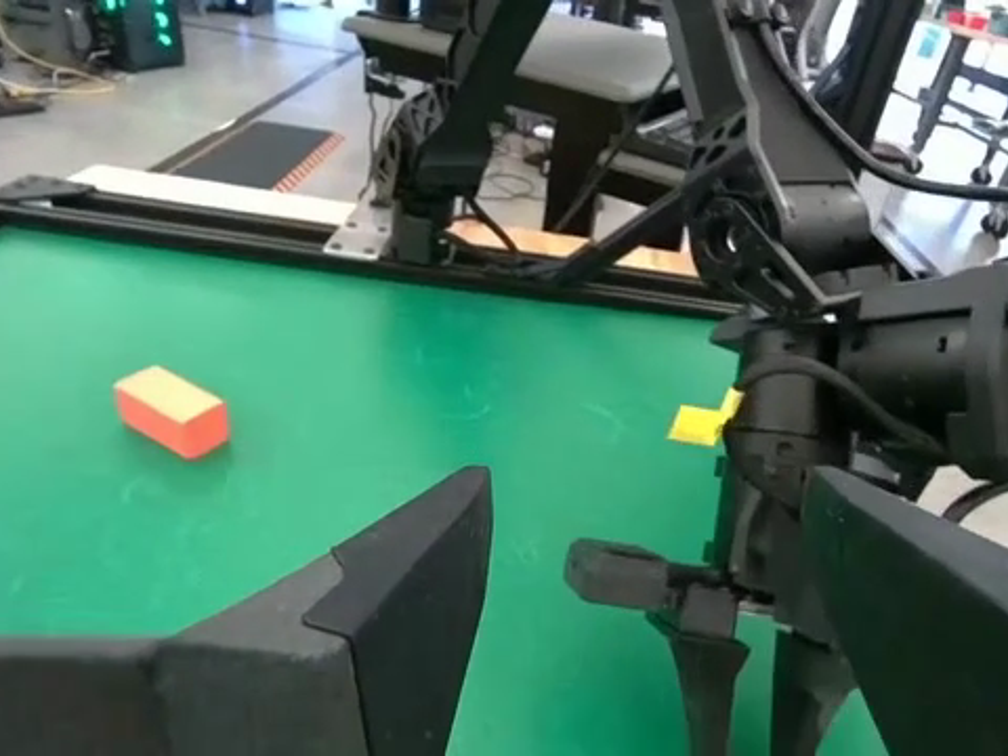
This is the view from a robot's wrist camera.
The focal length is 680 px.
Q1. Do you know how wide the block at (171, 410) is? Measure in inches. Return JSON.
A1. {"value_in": 1.6}

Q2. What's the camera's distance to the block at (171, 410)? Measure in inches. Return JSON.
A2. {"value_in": 15.9}

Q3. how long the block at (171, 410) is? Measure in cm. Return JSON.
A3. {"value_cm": 7.2}

